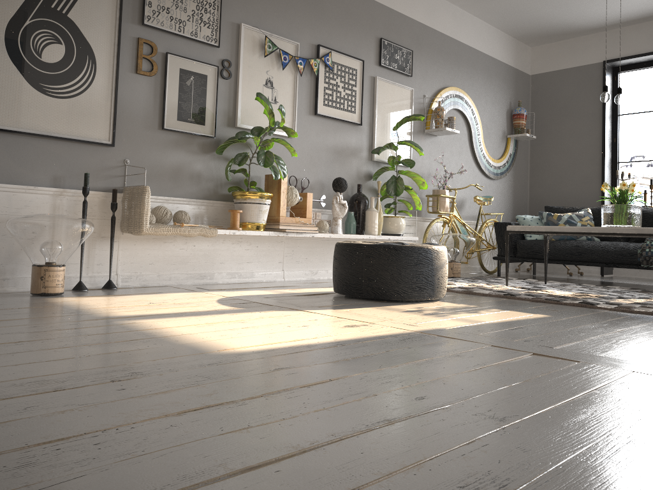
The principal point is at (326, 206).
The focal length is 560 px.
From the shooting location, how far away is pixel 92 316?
238 cm

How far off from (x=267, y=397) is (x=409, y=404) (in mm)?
329

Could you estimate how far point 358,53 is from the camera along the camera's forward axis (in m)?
5.20

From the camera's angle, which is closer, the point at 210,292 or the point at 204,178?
the point at 210,292

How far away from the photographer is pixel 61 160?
3.36 m

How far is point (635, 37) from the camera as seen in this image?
263 inches

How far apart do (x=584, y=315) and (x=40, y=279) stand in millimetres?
2897

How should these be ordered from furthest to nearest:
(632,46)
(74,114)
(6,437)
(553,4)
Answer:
(632,46), (553,4), (74,114), (6,437)

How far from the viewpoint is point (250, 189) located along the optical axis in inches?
170

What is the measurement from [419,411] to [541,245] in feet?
15.7

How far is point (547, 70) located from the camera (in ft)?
24.4

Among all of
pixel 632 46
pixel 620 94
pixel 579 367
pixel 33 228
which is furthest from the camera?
pixel 632 46

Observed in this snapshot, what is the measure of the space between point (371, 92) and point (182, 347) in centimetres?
392

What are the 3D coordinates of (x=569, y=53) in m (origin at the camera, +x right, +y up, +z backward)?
(3.12, 1.95, -7.23)

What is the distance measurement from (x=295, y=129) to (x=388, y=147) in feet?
3.28

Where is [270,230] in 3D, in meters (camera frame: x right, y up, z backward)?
(-0.42, -0.18, -4.24)

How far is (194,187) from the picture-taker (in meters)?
3.98

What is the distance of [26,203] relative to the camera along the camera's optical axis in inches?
127

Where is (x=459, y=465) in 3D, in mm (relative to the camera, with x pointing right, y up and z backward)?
(226, -439, -957)

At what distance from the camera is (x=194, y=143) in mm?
3994

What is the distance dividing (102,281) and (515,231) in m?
3.05

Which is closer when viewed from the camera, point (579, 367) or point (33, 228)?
point (579, 367)

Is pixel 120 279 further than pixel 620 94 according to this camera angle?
No
